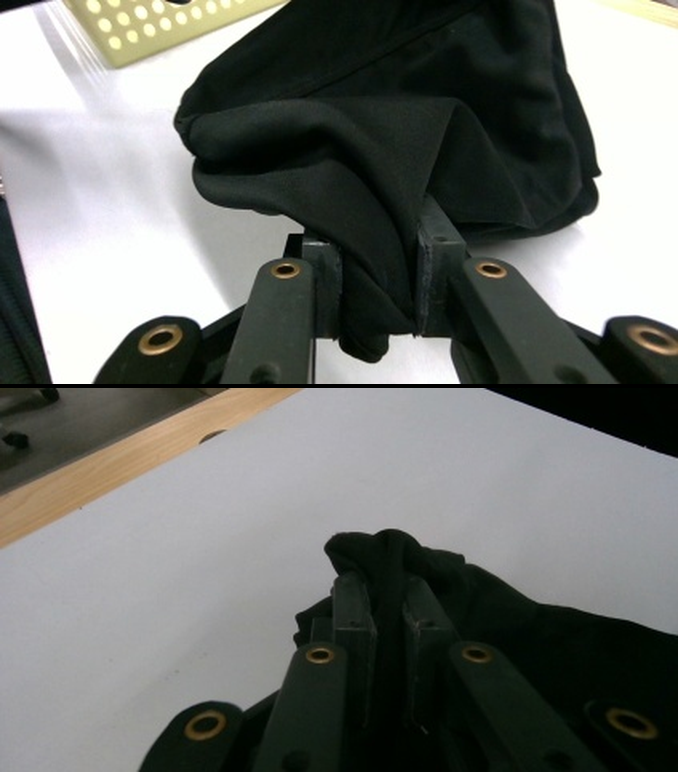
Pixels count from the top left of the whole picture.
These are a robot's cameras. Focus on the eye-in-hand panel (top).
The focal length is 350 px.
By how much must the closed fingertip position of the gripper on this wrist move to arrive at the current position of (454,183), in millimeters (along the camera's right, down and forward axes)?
(31, -9, 6)

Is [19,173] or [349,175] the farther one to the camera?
[19,173]

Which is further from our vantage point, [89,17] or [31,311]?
[89,17]

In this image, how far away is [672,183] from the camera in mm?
204

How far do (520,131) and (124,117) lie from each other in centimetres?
27.4

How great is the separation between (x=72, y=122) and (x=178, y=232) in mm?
151

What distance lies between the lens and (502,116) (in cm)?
13.6

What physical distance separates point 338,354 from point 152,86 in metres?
0.262

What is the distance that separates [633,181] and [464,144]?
16.5cm

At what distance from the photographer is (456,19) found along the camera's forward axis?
0.149m

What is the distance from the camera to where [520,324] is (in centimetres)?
5.5

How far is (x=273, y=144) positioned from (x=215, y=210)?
13.2 cm

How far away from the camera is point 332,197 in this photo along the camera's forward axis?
0.277 ft

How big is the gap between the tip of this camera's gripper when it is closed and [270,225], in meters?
0.102

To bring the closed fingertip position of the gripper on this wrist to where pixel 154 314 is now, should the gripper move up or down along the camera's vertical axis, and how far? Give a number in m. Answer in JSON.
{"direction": "down", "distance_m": 0.055}

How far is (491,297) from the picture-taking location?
0.060 meters

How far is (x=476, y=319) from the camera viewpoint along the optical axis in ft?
0.199

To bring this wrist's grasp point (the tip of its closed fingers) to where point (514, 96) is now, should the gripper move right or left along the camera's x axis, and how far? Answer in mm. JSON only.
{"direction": "right", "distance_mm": 57}

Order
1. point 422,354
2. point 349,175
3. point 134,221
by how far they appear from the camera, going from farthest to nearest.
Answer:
1. point 134,221
2. point 422,354
3. point 349,175

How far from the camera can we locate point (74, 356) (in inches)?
6.45

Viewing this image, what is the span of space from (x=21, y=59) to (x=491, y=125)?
41.4cm

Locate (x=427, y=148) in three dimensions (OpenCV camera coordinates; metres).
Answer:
(0.024, -0.012, 0.093)

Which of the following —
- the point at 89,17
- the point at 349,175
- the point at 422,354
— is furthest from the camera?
the point at 89,17

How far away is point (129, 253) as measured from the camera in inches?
7.70

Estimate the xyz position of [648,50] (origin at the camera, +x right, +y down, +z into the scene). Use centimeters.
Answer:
(25.6, -11.7, 28.6)

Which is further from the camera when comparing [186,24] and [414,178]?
[186,24]

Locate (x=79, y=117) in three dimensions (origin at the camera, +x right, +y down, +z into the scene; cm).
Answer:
(-20.3, -5.8, 27.0)
